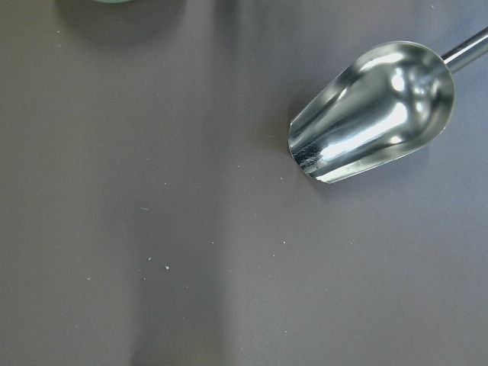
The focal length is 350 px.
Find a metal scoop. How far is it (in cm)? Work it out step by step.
Pixel: (374, 114)
Edge pixels: (364, 54), (425, 145)
Size in the image = sqrt((425 - 364)^2 + (145 - 54)^2) = 110 px
True size: about 9.7 cm
Depth = focal length * true size / size in the image = 350 * 9.7 / 110 = 30.9 cm
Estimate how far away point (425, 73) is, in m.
0.305
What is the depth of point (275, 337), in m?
0.342
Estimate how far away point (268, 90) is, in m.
0.346
